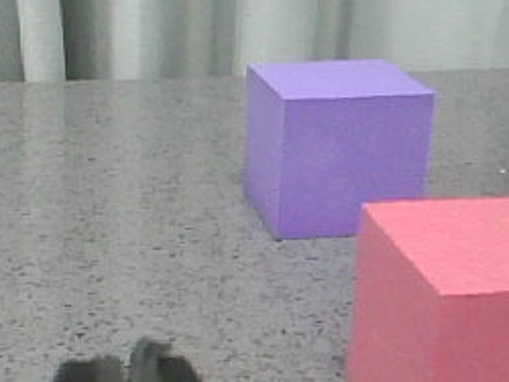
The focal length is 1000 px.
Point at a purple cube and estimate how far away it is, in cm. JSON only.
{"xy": [338, 131], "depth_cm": 39.2}
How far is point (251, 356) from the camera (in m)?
0.32
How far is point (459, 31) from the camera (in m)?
0.67
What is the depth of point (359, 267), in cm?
29.1
